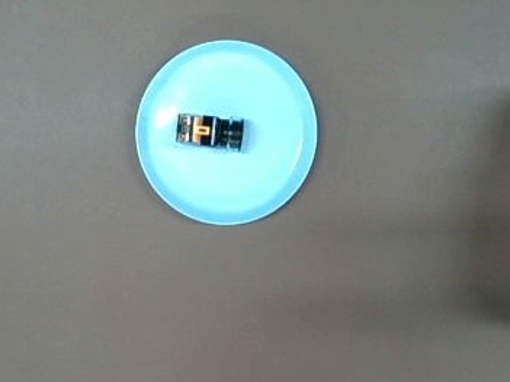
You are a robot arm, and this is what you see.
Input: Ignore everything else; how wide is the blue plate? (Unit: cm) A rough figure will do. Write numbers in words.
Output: eighteen centimetres
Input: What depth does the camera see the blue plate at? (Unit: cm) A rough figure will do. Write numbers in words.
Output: fifty-eight centimetres
